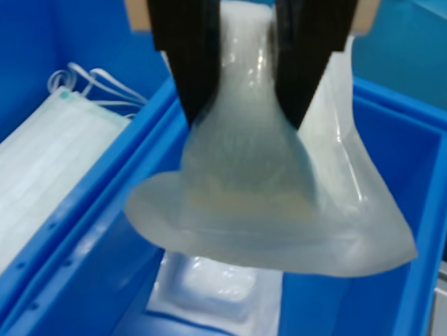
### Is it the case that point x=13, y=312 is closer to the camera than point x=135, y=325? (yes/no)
yes

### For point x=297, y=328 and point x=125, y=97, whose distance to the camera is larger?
point x=125, y=97

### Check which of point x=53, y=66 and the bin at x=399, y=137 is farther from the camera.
point x=53, y=66

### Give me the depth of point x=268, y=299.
approximately 11.6 inches

